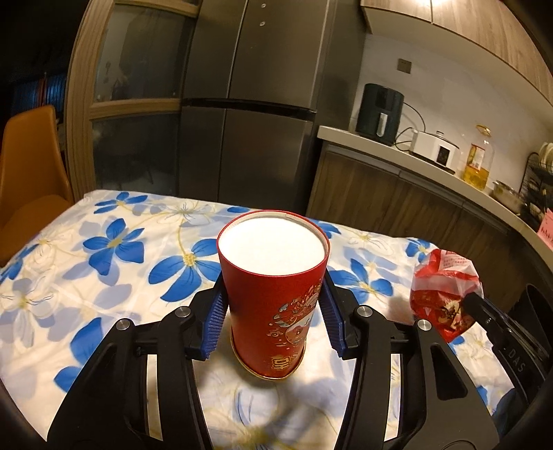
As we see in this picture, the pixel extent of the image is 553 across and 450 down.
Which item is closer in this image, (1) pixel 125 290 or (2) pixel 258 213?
(2) pixel 258 213

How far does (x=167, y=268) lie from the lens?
202mm

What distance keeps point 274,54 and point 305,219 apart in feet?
2.47

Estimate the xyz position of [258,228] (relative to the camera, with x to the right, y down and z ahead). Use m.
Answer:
(-0.008, 0.004, 0.101)

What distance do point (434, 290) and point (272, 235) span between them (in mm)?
153

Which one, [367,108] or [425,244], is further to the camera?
[367,108]

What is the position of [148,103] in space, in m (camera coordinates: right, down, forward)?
(-0.617, -0.572, 0.776)

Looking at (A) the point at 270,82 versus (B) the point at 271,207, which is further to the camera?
(B) the point at 271,207

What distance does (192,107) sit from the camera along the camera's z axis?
85.7 cm

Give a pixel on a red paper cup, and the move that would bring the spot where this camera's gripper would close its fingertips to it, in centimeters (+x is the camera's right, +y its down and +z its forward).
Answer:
[277,305], offset (0.1, -0.1, -5.2)

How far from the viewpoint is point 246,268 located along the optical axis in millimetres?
78

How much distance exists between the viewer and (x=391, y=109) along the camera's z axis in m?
0.82

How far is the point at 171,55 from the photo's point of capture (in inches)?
30.02

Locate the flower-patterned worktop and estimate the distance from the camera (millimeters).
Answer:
(104, 263), 176 millimeters

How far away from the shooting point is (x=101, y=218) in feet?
0.80

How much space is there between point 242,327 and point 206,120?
93.9cm

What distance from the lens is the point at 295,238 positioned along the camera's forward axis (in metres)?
0.10

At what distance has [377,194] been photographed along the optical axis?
718 mm

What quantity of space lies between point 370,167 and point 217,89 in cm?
70.0
